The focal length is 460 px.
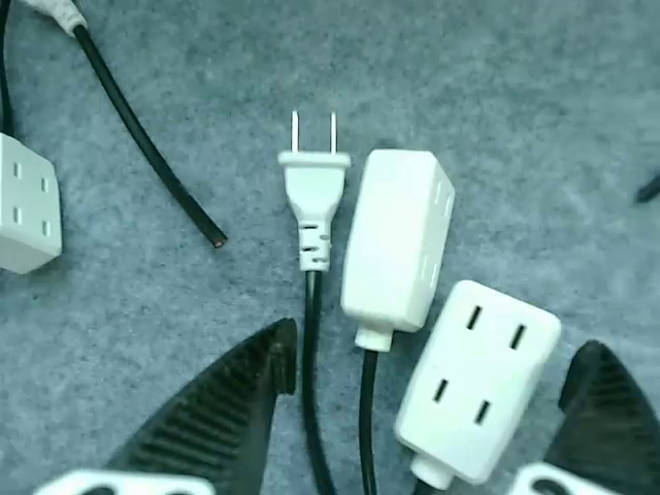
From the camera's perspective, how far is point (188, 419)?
0.289ft

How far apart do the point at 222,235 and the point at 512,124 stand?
10.4cm

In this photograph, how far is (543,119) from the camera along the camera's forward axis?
0.480 feet

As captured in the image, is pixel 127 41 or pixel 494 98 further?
pixel 127 41

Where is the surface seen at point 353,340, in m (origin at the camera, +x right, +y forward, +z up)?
(0.004, 0.153, -0.030)

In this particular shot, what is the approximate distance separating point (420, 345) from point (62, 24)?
0.21 meters

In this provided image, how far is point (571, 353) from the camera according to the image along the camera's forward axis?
13.4cm

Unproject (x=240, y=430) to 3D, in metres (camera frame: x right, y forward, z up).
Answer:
(-0.019, 0.088, -0.034)

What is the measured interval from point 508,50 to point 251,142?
0.10 meters

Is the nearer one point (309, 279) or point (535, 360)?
point (535, 360)

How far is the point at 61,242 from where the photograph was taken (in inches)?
7.47

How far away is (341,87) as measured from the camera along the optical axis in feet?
0.55

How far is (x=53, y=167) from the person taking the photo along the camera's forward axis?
0.664 ft

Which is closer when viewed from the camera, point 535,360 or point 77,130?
point 535,360

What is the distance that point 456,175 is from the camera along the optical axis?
0.15 m

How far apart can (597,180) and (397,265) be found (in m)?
0.07

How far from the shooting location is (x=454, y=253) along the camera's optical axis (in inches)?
5.83

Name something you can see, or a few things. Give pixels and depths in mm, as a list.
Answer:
- socket block [397, 237]: 129 mm
- plug [315, 197]: 152 mm
